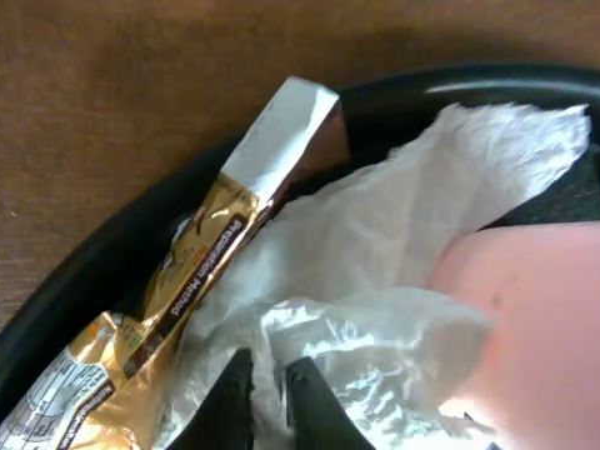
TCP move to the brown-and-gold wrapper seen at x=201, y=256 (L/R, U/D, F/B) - left by 0.014 m, then up by 0.030 m, then forward by 0.001 m
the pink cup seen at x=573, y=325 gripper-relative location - right by 0.061 m, then up by 0.018 m, then back by 0.006 m
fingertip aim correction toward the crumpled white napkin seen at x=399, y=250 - right by 0.036 m, then up by 0.016 m
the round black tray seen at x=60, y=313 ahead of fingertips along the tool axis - 0.005 m
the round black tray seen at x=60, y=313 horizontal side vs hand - left
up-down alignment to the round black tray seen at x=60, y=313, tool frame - up by 0.012 m
